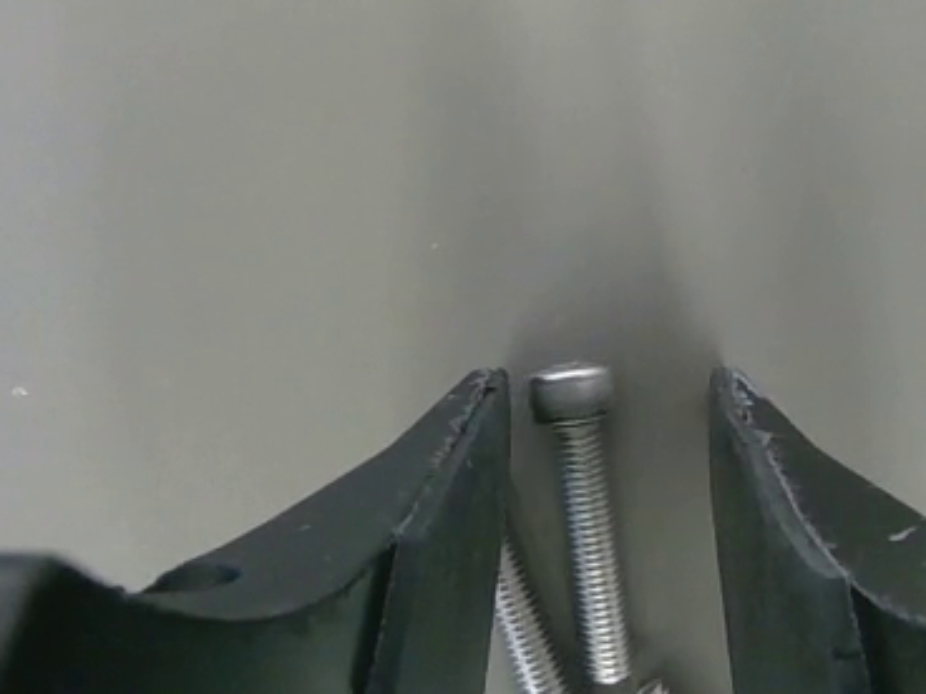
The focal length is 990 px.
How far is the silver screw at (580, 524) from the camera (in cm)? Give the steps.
Actual size ≈ 4.7 cm
Edge pixels: (570, 365), (590, 674)
Apparent size = √((590 - 570)² + (674 - 365)²) = 310 px
Distance from the camera = focal length × actual size / apparent size = 990 × 4.7 / 310 = 15.0 cm
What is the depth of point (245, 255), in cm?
16.0
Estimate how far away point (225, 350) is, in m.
0.16
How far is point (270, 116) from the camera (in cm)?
16.1
